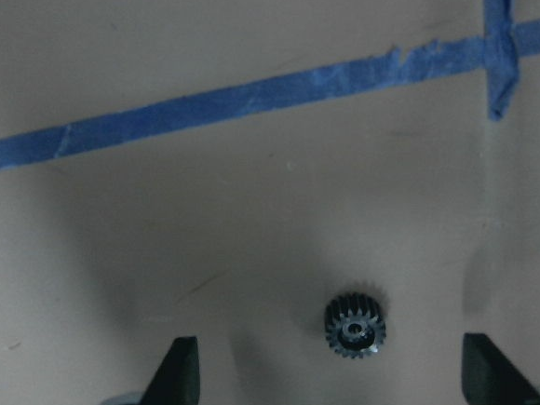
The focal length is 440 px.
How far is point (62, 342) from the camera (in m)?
0.175
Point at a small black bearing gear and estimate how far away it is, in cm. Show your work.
Pixel: (354, 323)
Endpoints: (325, 325), (384, 325)
Size in pixels = 384 − 325 = 59 px
Actual size ≈ 2.3 cm
Depth = focal length × actual size ÷ size in pixels = 440 × 2.3 ÷ 59 = 17.2 cm
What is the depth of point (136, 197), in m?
0.155
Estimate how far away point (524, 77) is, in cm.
14.1
